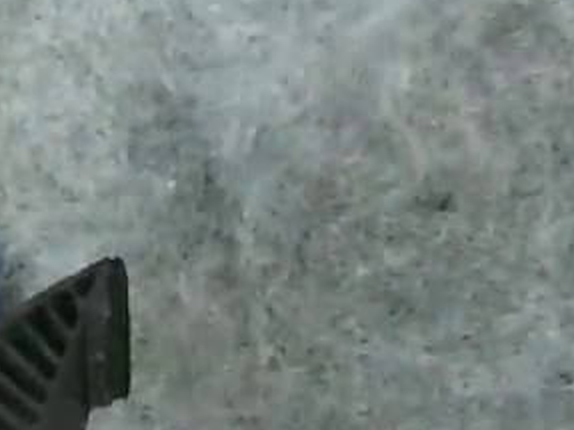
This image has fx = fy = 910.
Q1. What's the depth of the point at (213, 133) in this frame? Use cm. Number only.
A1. 13.7

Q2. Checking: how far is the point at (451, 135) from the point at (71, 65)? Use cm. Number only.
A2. 5.9

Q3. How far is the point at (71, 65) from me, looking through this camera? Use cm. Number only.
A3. 13.2

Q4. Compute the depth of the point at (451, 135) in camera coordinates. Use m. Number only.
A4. 0.144

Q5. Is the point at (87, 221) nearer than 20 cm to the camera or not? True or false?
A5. True.

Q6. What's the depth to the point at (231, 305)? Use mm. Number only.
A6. 140

